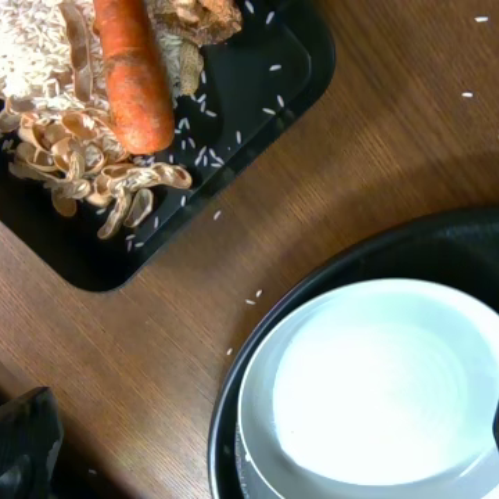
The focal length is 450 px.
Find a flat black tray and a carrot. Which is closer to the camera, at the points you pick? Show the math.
Flat black tray: pixel (280, 69), depth ≈ 24.6 cm
Carrot: pixel (132, 69), depth ≈ 21.6 cm
Compare the depths: 21.6 < 24.6
Closer: carrot
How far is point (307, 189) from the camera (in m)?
0.27
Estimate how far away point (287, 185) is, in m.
0.27
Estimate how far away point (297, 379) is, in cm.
29.8
